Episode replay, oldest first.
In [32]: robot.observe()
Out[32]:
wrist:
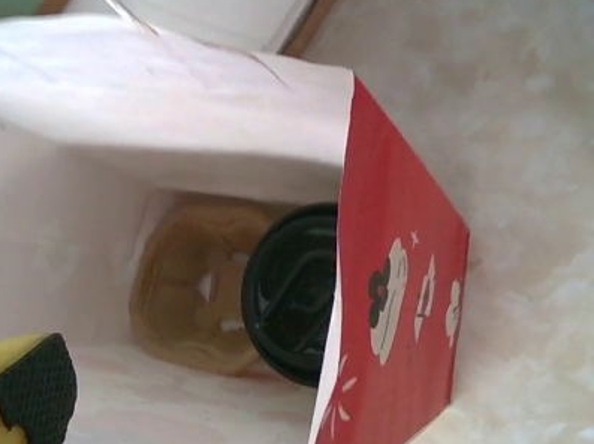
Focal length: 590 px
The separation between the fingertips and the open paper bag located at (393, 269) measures 10.4cm.
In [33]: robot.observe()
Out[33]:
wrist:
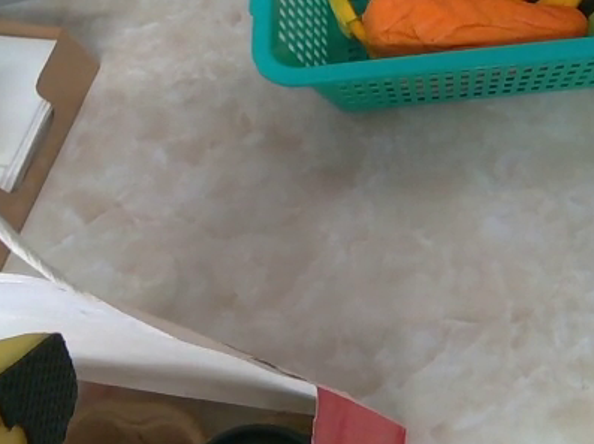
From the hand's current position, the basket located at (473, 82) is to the right.
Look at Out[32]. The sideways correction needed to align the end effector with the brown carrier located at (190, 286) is 11.6cm to the left.
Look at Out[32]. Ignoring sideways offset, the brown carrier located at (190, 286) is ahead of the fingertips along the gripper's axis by 26.3cm.
